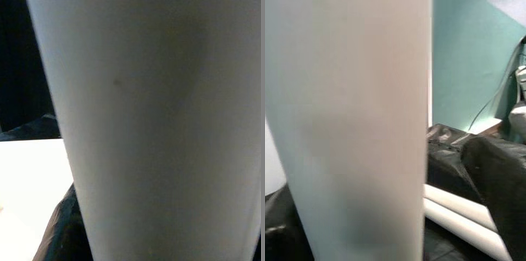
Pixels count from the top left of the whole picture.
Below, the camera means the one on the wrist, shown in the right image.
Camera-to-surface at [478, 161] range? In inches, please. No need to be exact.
4 inches
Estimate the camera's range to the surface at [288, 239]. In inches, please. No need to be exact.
2 inches
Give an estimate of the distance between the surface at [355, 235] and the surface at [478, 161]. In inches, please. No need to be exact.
2 inches
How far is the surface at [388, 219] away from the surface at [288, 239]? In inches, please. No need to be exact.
1 inch
